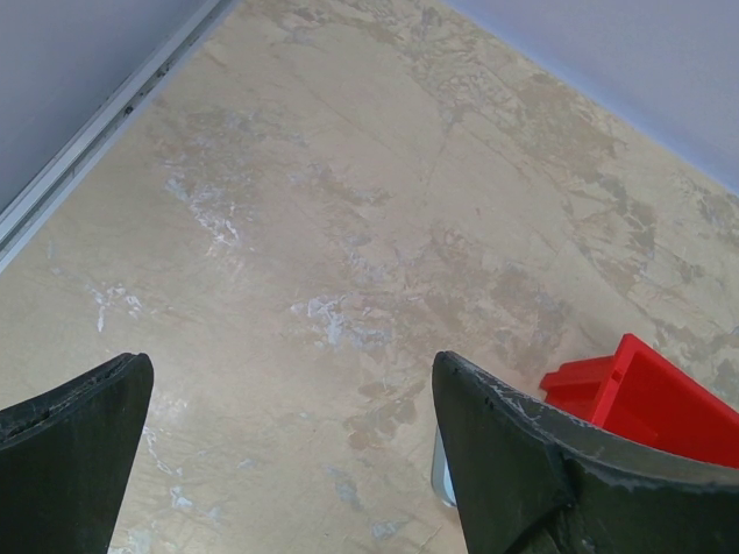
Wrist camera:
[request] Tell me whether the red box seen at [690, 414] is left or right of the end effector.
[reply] right
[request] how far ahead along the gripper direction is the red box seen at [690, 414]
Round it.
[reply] approximately 0.09 meters
